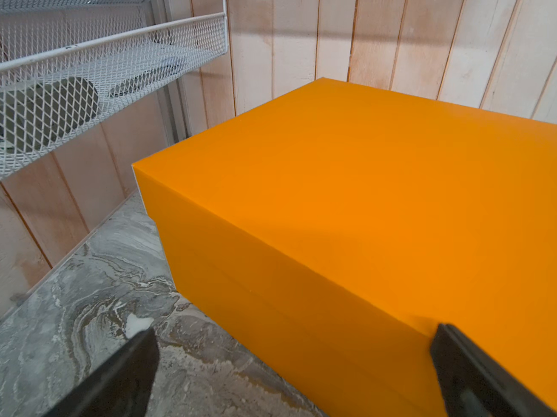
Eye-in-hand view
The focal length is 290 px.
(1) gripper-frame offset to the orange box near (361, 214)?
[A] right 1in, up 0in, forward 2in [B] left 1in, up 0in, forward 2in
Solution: A
